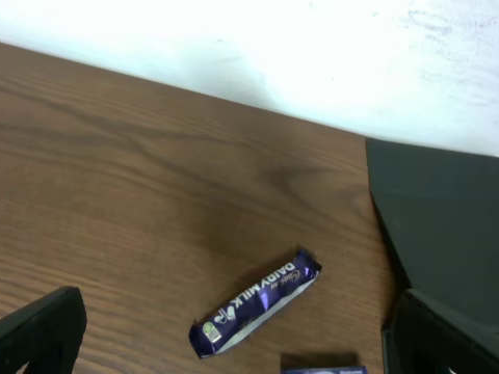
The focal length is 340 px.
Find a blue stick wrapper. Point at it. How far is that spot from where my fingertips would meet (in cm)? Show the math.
Where the fingertips would meet: pixel (233, 306), depth ≈ 9.5 cm
Blue stick wrapper: pixel (216, 334), depth ≈ 30.4 cm
Forward = object depth − fingertip depth = 30.4 − 9.5 = 20.9 cm
Right of the fingertips ≈ -1.7 cm
Down from the fingertips ≈ 9.9 cm
Total distance = √(forward² + right² + down²) = √(20.9² + (-1.7)² + 9.9²) = 23.2 cm
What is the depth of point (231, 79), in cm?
46.4
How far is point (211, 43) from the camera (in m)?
0.423
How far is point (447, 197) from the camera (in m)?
0.423
